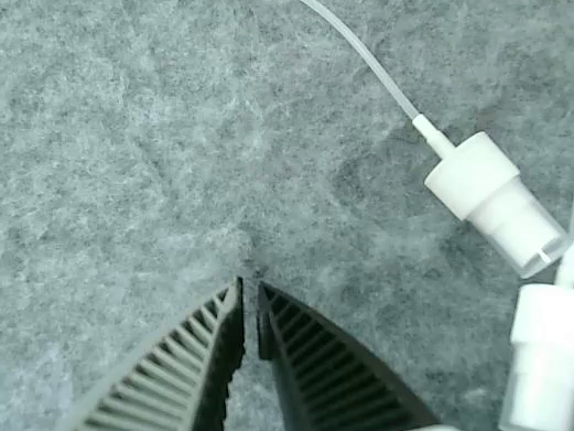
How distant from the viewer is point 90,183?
0.161 m

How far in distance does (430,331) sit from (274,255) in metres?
0.051

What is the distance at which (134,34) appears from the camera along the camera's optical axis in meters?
0.175

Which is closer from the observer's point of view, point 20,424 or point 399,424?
point 399,424

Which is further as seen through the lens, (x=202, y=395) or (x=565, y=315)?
(x=565, y=315)

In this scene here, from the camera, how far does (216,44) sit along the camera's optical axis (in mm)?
172

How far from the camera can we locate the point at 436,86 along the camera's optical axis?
163mm

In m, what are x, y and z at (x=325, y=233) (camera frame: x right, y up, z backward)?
(0.012, -0.005, -0.151)

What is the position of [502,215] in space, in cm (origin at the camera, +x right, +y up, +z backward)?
(5.8, 0.0, -13.4)

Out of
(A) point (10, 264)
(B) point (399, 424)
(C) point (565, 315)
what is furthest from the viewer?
(A) point (10, 264)

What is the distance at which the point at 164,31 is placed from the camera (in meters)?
0.174

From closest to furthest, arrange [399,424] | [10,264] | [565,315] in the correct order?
[399,424] → [565,315] → [10,264]

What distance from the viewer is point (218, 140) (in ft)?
0.531

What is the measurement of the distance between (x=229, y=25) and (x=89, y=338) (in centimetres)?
11.1

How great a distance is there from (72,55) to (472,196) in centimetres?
13.8

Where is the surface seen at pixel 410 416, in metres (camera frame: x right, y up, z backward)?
(0.022, -0.035, -0.085)

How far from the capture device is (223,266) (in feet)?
0.494

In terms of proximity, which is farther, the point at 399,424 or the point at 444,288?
the point at 444,288

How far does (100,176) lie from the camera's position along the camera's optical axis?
161 mm

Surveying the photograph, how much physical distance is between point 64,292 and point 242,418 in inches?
2.59

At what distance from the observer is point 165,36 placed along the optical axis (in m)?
0.174

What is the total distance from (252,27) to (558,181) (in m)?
0.111

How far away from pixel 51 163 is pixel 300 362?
0.359 ft
